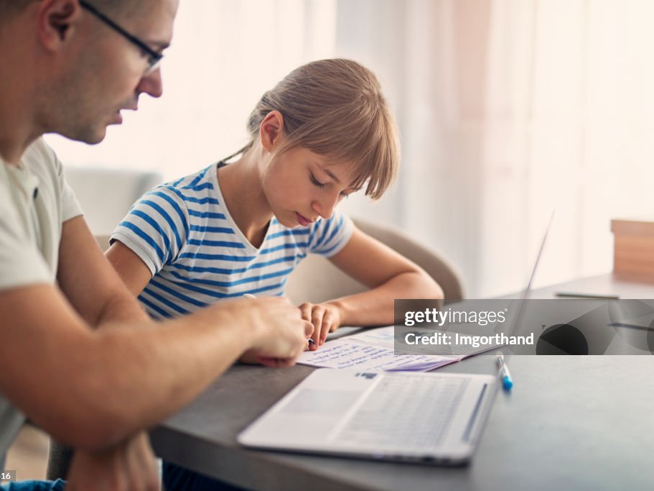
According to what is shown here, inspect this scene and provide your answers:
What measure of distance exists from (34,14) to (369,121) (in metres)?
0.69

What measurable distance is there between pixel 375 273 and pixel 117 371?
1.07 meters

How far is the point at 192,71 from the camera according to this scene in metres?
2.73

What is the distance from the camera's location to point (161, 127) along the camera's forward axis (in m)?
2.74

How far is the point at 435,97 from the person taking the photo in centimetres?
329

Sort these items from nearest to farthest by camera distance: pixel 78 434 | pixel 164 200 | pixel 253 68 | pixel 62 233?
1. pixel 78 434
2. pixel 62 233
3. pixel 164 200
4. pixel 253 68

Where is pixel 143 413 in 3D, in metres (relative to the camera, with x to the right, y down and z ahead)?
(-0.17, 0.15, 0.66)

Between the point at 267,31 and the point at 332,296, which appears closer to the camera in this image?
the point at 332,296

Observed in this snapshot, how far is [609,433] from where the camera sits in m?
0.78

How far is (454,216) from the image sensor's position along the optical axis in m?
3.33

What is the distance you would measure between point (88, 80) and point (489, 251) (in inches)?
106

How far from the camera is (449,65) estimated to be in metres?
3.26

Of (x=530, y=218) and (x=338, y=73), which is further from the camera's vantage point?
(x=530, y=218)

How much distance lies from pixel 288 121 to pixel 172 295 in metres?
0.41

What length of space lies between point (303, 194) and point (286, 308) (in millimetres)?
410

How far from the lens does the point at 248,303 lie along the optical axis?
0.85 m

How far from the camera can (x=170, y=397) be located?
68 centimetres

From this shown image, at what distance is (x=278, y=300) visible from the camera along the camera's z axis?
946mm

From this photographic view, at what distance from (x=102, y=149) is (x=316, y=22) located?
40.8 inches

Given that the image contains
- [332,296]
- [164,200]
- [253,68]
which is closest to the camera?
[164,200]

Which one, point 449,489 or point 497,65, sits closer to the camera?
point 449,489

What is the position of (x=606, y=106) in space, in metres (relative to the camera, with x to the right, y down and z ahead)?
(1.15, -0.58, 2.95)

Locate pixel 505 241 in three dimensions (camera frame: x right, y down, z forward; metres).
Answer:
(0.81, -0.02, 3.27)
